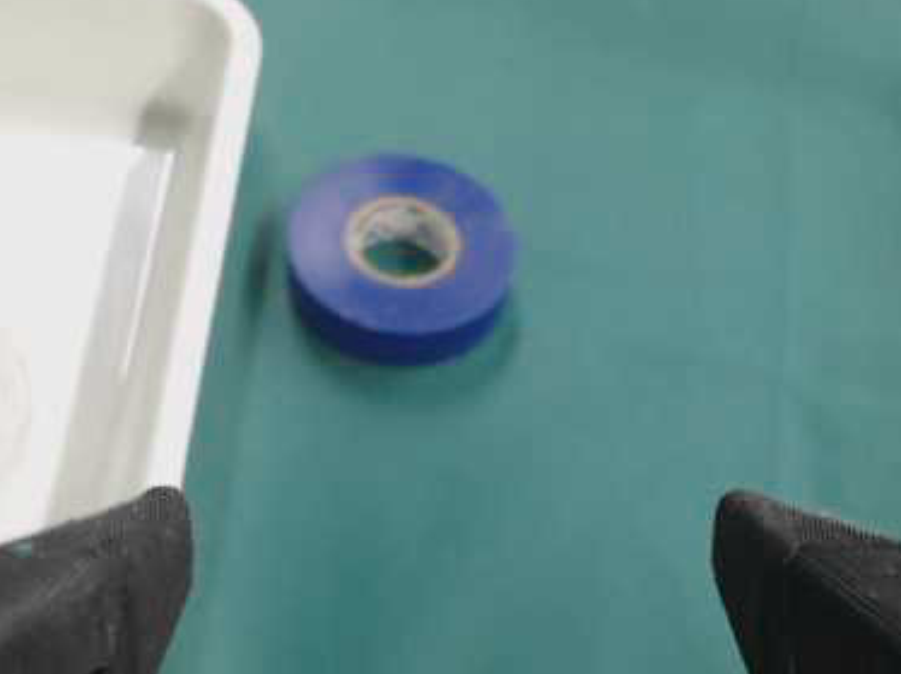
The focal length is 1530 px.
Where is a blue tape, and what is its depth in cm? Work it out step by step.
Pixel: (415, 318)
Opposite edges: (290, 258), (514, 258)
Span in the image = 514 - 290 = 224 px
Actual span ≈ 7.2 cm
Depth = focal length × actual span / span in the image = 1530 × 7.2 / 224 = 49.2 cm
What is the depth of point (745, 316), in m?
0.520
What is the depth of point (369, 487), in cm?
46.9
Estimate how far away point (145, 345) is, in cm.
47.7
